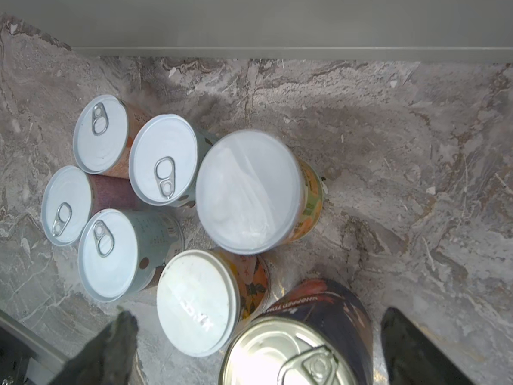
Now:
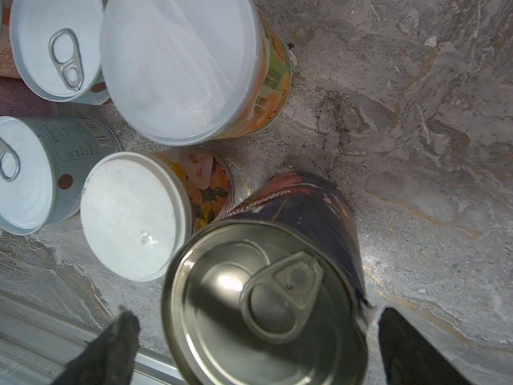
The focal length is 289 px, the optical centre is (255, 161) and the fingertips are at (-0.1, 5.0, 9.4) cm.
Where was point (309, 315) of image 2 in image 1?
out of view
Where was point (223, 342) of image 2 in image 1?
out of view
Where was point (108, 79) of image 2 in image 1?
[198, 200]
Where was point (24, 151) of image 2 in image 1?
[119, 236]
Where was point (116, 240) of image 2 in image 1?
[181, 318]
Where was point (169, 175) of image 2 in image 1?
[228, 272]
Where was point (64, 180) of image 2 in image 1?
[143, 262]
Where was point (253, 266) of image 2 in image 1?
[288, 354]
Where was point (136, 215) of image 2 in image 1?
[199, 301]
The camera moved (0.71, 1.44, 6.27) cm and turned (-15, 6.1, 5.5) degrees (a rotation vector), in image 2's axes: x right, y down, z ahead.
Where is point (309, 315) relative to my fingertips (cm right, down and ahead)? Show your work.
In image 1: out of view, so can't triangulate
Estimated depth ≈ 9.2 cm
Right of the camera ≈ 1.7 cm
Down from the camera ≈ 4.6 cm
From the fingertips = (right, down, depth) − fingertips = (1.7, 4.6, 9.2) − (-0.1, 5.0, 9.4) = (1.8, -0.4, -0.2) cm
Is that point where the fingertips would close? yes
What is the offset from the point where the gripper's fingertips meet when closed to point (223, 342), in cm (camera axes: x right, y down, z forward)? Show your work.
In image 1: out of view, so can't triangulate
Estimated depth ≈ 10.3 cm
Right of the camera ≈ -1.1 cm
Down from the camera ≈ 6.1 cm
From the fingertips = (right, down, depth) − fingertips = (-1.1, 6.1, 10.3) − (-0.1, 5.0, 9.4) = (-1.0, 1.1, 0.9) cm
Is that point where the fingertips would close? maybe
